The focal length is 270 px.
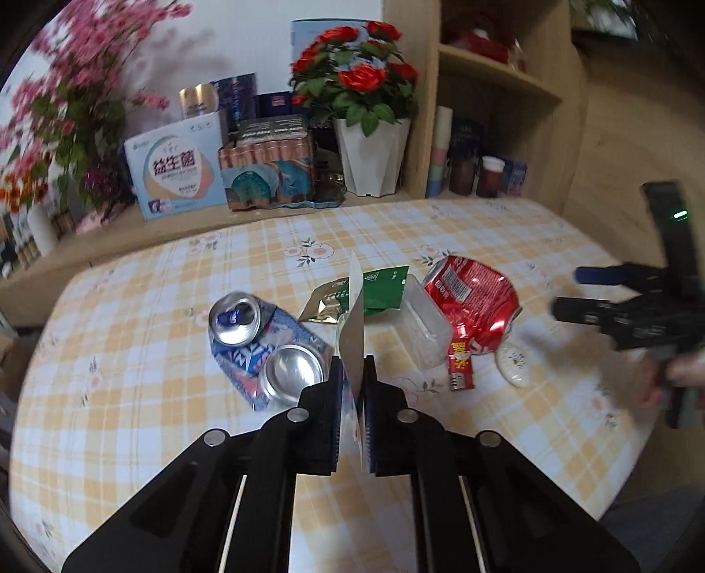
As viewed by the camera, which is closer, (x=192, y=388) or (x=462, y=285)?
(x=192, y=388)

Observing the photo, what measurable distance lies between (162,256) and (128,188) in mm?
593

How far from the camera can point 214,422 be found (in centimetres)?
18.4

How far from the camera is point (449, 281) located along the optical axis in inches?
10.09

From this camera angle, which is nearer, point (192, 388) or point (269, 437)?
point (269, 437)

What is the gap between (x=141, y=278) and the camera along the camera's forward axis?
32.6 cm

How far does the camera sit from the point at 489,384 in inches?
8.52

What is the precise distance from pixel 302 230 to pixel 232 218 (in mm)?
224

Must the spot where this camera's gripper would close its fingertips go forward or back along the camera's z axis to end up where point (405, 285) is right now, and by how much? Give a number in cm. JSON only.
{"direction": "forward", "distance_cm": 10.6}

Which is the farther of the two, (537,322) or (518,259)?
(518,259)

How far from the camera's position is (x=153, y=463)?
144 mm

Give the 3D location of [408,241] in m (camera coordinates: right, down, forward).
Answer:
(0.087, -0.077, 0.400)

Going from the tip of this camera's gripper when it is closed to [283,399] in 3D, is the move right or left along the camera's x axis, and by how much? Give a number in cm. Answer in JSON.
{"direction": "left", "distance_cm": 5.0}

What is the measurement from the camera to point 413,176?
0.582 m

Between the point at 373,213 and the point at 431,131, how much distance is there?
0.772 feet

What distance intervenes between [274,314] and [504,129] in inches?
37.17

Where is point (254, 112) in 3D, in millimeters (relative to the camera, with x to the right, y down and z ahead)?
(-251, -470, 561)

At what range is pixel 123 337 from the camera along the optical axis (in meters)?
0.240

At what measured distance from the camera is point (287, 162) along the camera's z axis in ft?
1.611

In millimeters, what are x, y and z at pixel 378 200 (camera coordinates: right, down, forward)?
(64, -212, 596)

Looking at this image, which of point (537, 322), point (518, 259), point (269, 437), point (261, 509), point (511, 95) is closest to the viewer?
point (261, 509)

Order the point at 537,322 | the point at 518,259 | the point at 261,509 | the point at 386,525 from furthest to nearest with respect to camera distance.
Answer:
the point at 518,259
the point at 537,322
the point at 386,525
the point at 261,509

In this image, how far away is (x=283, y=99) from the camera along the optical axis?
0.597m

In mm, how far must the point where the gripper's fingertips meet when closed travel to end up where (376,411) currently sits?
53

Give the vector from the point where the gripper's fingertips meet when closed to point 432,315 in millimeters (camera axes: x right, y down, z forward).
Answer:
(65, -17, 77)

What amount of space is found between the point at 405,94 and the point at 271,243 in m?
0.392

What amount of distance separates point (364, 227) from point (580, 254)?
1.529 feet
